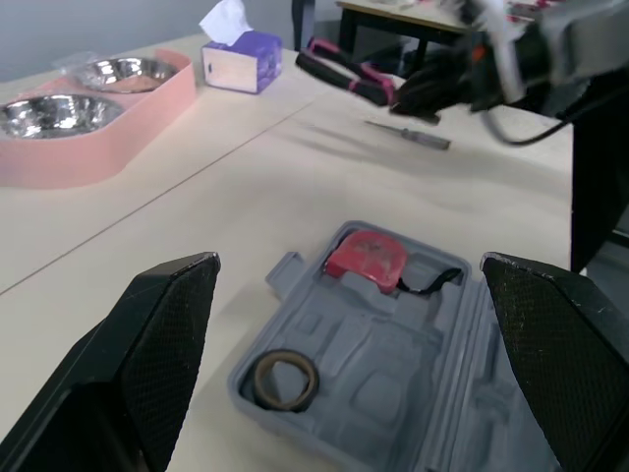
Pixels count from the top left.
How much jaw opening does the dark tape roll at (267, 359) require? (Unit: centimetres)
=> approx. 4.1 centimetres
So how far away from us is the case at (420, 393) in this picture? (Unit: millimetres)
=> approx. 249 millimetres
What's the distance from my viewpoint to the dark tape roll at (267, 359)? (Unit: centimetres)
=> approx. 25.3 centimetres
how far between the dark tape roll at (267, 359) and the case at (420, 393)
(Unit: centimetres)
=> approx. 10.1 centimetres
